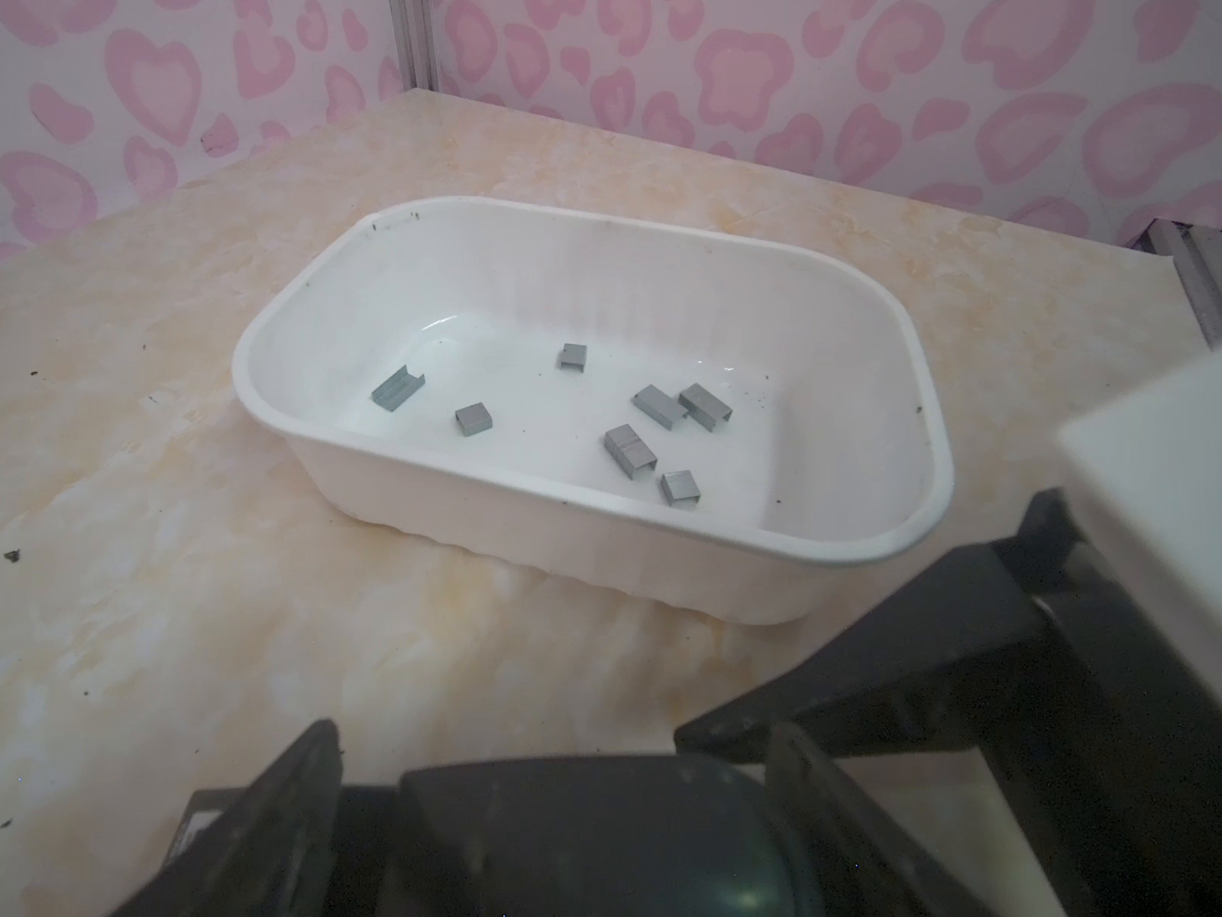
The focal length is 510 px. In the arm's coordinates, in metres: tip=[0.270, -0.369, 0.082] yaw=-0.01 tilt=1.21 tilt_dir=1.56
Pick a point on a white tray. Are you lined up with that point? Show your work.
White tray: at (937, 476)
Where the gripper would land if it went straight down: (541, 833)
Offset right in the image ≈ 0.117 m
Offset up in the image ≈ 0.072 m
Image right, in the arm's axes = (cos(yaw), sin(yaw)) = (cos(-0.01), sin(-0.01)) = (1.000, -0.010)
Image up, in the arm's axes = (-sin(yaw), cos(yaw)) = (0.010, 1.000)
Move = offset right * image right + offset up * image up = 0.117 * (1.000, -0.010) + 0.072 * (0.010, 1.000) = (0.118, 0.071) m
New position = tip + move = (0.270, -0.369) + (0.118, 0.071) = (0.388, -0.298) m
Length of the move = sqrt(0.118^2 + 0.071^2) = 0.138 m
Lined up (within 0.02 m)? 0.138 >= 0.02, so no
